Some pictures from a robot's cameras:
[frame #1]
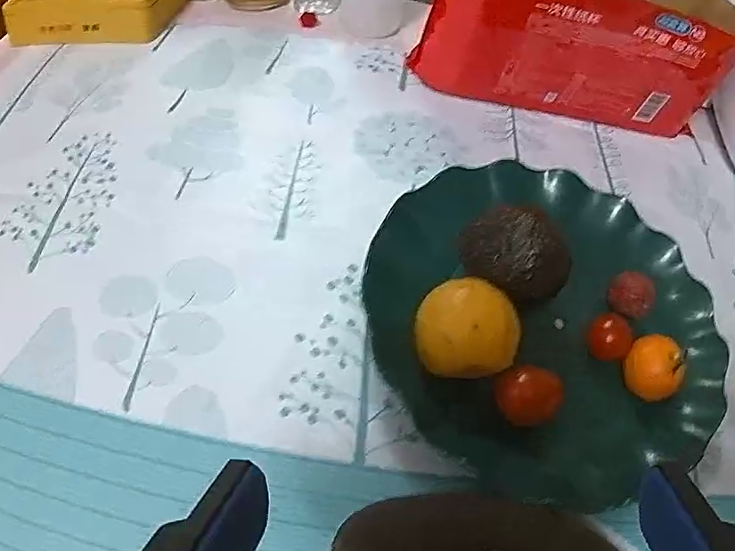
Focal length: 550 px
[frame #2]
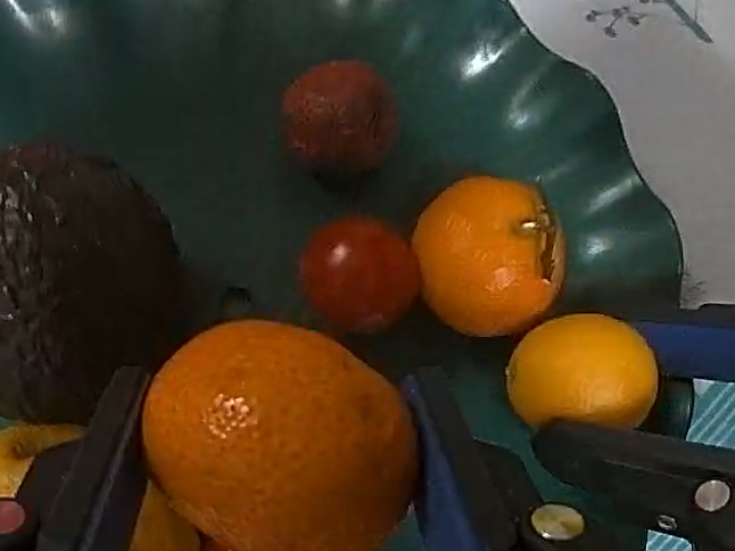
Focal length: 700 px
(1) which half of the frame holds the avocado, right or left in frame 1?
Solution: Right
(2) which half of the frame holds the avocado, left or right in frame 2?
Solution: Left
